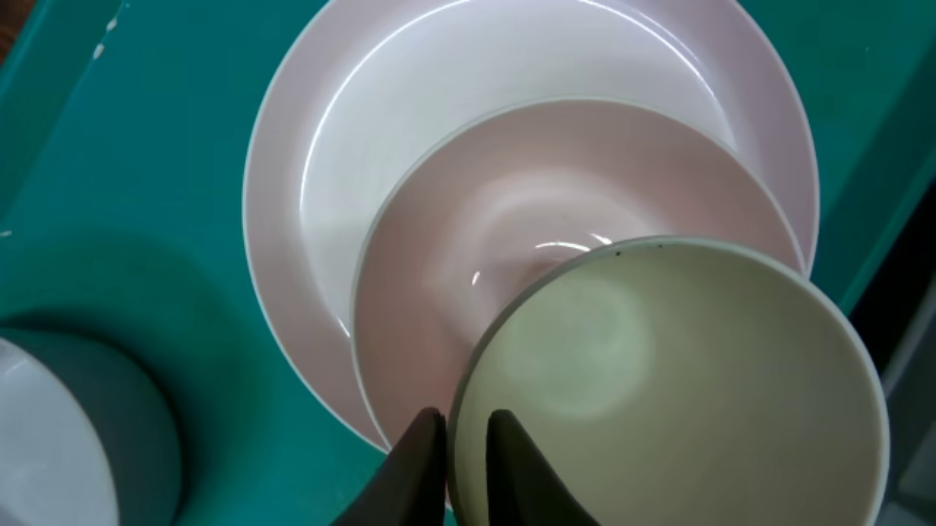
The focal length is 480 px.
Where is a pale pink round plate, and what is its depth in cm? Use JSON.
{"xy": [576, 174], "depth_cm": 16.0}
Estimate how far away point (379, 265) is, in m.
0.132
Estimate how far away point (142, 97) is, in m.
0.186
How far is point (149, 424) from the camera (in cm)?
16.4
